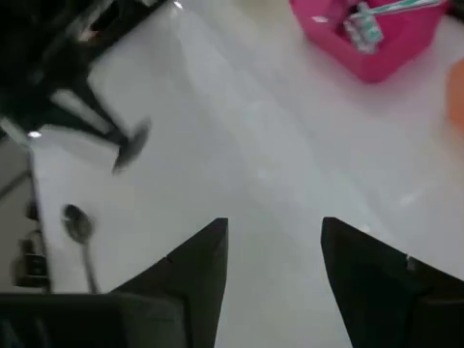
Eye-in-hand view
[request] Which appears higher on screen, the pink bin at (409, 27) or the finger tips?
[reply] the pink bin at (409, 27)
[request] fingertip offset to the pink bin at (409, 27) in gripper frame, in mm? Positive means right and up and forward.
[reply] +180, +91, +301
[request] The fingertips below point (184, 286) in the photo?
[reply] no
